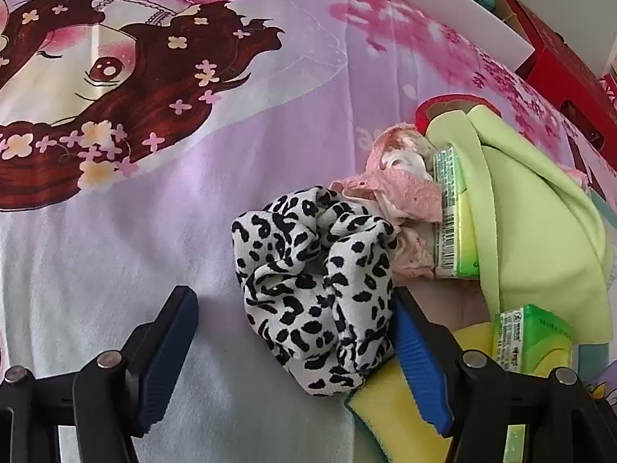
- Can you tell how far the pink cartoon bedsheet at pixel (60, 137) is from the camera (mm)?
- About 129 millimetres.
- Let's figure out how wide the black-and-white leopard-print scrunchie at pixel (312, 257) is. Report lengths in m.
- About 0.049 metres.
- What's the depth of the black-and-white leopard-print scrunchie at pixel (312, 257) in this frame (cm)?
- About 10.6 centimetres.
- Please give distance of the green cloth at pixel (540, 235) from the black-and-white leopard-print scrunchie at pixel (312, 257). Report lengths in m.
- About 0.109 metres.
